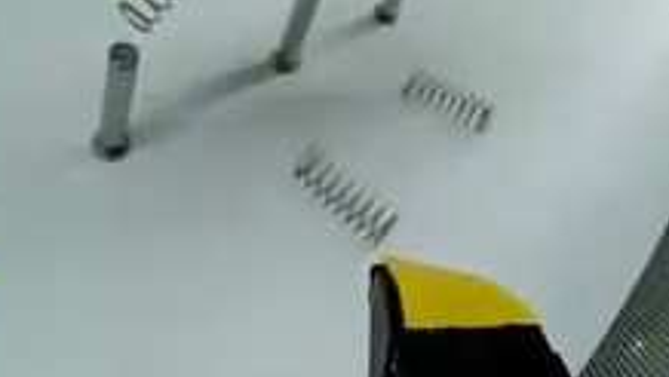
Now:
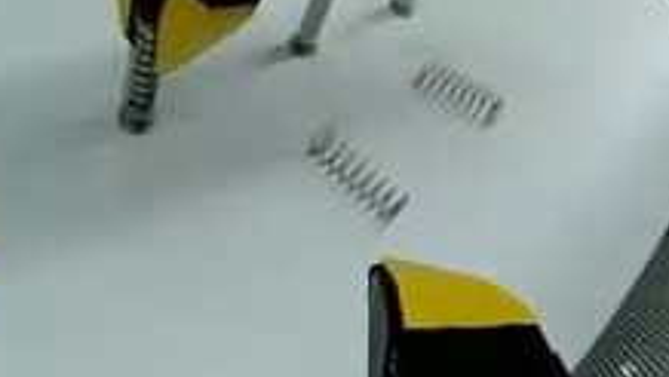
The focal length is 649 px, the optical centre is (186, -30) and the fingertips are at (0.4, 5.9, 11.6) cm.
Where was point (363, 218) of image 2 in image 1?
[353, 238]
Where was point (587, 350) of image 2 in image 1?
[593, 352]
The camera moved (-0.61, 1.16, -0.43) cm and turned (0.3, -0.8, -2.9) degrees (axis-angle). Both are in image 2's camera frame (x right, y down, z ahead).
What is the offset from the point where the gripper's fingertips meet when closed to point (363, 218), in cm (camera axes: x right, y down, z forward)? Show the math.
Same point in image 1: (353, 238)
Lens distortion: too large to triangulate
Estimated depth ~ 26.1 cm
Right of the camera ~ 7.7 cm
Down from the camera ~ 10.9 cm
From the fingertips = (right, down, depth) - fingertips = (7.7, 10.9, 26.1) - (0.4, 5.9, 11.6) = (7.3, 5.0, 14.5) cm
Would closing now pinch that exact spot? no
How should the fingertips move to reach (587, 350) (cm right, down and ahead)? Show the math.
Same point in image 1: (593, 352)
Lens distortion: too large to triangulate
Estimated depth ~ 21.0 cm
Right of the camera ~ 17.8 cm
Down from the camera ~ 16.9 cm
From the fingertips = (right, down, depth) - fingertips = (17.8, 16.9, 21.0) - (0.4, 5.9, 11.6) = (17.4, 11.0, 9.4) cm
Would closing now pinch that exact spot? no
